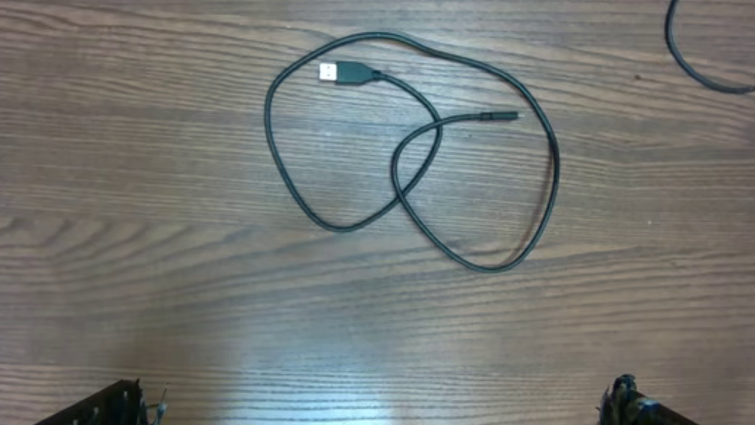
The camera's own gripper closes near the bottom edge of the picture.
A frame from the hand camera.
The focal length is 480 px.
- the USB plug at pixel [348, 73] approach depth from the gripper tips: 316 mm
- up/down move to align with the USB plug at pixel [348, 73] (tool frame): up 29 mm
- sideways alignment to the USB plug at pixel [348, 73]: left 26 mm
